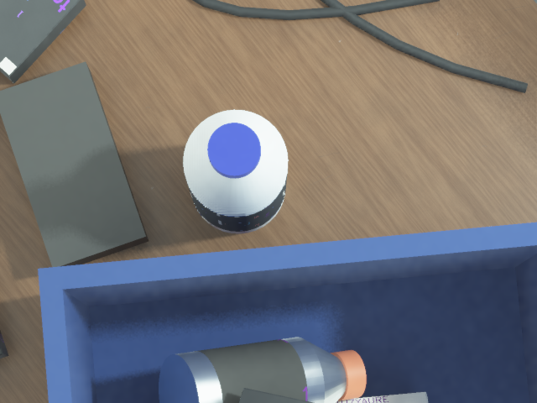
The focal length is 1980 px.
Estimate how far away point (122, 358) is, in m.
1.27
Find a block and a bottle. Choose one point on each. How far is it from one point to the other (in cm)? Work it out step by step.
Block: at (71, 167), depth ~ 125.0 cm
Bottle: at (263, 373), depth ~ 117.2 cm
Gap in the image plane ~ 17.2 cm
Depth gap = 125.0 - 117.2 = 7.8 cm
Distance = sqrt(gap in the image plane**2 + depth gap**2) = sqrt(17.2**2 + 7.8**2) = 18.9 cm
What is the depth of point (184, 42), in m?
1.29
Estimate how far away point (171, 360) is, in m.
1.18
